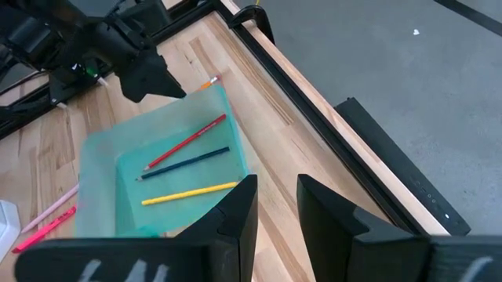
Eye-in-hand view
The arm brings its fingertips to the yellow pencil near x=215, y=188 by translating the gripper 7.5 cm left, 15.1 cm down and 24.9 cm forward.
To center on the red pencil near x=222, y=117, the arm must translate left.
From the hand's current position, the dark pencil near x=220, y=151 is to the left.
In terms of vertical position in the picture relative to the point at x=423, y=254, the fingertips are further up.
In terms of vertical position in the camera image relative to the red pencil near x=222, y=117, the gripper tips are further down.
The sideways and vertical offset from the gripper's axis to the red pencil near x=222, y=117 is 7.2 cm left and 6.4 cm down.
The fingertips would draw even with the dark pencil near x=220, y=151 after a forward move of 29.6 cm.
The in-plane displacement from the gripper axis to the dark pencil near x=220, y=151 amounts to 7.0 cm left and 10.9 cm down.
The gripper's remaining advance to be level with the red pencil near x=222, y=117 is 35.1 cm.
